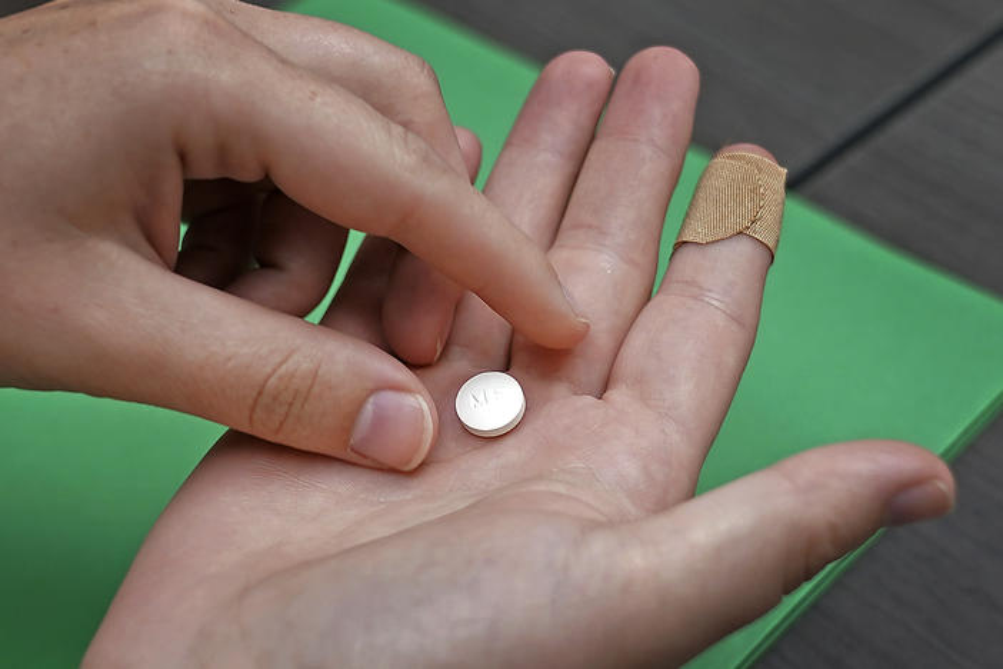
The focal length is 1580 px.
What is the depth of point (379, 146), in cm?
21.8
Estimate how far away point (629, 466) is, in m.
0.21
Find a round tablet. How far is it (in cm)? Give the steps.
Pixel: (490, 403)
Edges: (456, 413), (523, 395)
Size in the image = √((523 − 456)² + (413 − 395)²) = 69 px
Actual size ≈ 1.0 cm
Depth = focal length × actual size ÷ size in the image = 1580 × 1.0 ÷ 69 = 22.9 cm
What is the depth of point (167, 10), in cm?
21.3
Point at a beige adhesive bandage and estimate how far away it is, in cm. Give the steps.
Pixel: (736, 200)
Edges: (676, 238), (786, 172)
Size in the image = √((786 − 676)² + (238 − 172)²) = 128 px
Actual size ≈ 2.0 cm
Depth = focal length × actual size ÷ size in the image = 1580 × 2.0 ÷ 128 = 24.7 cm
